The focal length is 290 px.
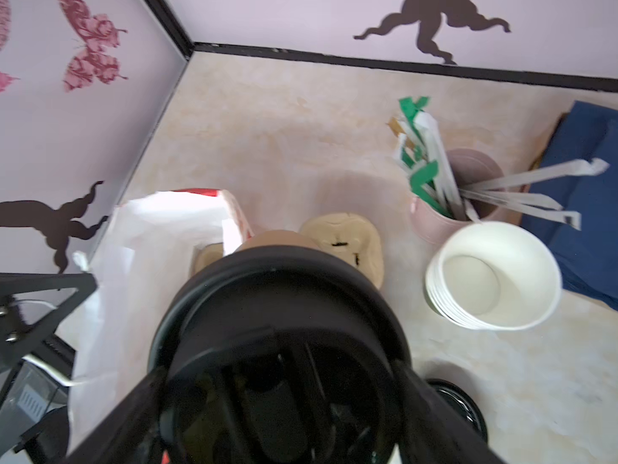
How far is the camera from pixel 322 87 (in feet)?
1.914

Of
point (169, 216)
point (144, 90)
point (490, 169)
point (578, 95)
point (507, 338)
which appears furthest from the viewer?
point (144, 90)

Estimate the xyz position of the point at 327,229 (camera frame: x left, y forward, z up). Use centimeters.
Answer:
(-2.2, 38.4, 0.5)

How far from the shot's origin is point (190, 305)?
9.1cm

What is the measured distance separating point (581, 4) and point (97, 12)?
0.827 m

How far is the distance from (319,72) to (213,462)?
0.637 meters

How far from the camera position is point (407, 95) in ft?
1.780

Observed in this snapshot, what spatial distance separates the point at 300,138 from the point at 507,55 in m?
0.383

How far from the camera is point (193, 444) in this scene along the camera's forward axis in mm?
81

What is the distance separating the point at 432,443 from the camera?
78mm

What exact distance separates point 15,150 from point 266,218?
18.68 inches

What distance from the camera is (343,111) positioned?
0.560m

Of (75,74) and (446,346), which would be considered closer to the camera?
(446,346)

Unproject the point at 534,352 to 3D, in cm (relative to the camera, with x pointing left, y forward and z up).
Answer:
(-28.9, 41.0, -14.4)

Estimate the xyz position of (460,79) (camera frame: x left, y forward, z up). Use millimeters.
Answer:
(-269, 531, 256)

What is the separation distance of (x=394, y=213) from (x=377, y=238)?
14.5 centimetres

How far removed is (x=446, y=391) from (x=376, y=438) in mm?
362

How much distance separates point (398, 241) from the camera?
477mm

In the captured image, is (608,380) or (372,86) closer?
(608,380)

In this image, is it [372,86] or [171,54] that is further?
[171,54]

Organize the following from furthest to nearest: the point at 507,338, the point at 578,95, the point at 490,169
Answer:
the point at 578,95
the point at 507,338
the point at 490,169

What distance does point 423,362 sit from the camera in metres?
0.429

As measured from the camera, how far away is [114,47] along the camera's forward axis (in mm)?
566
